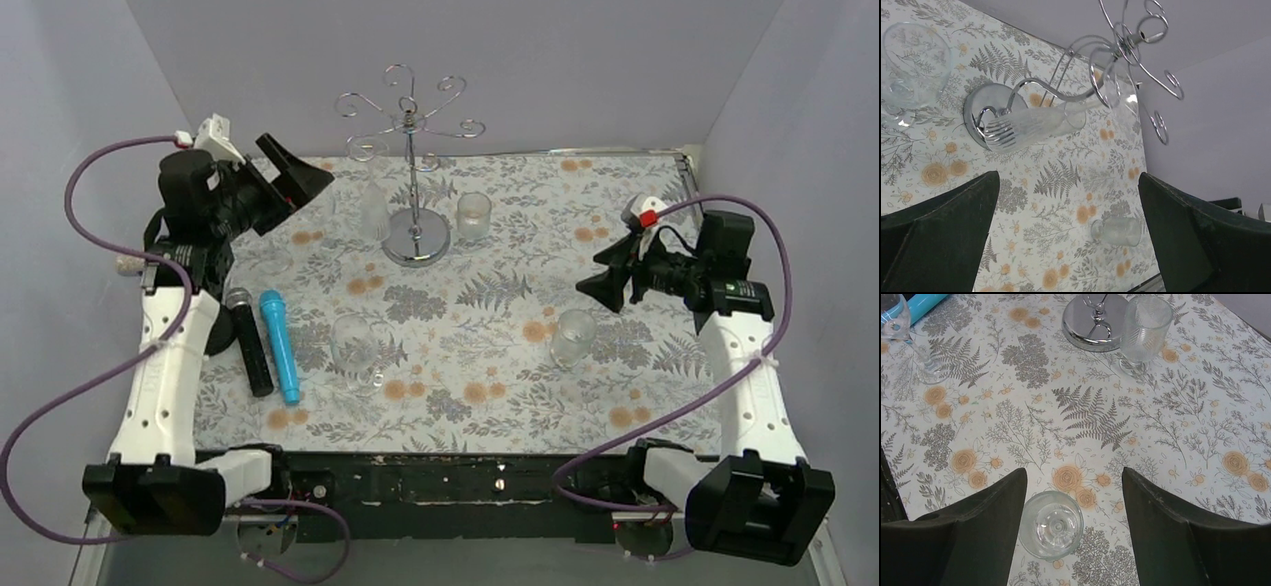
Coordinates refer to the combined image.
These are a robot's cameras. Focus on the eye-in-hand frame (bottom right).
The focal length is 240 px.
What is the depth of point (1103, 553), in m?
0.331
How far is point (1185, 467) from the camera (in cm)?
37.2
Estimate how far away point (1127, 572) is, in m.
0.323
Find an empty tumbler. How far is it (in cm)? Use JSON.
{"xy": [1051, 524], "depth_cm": 28.4}
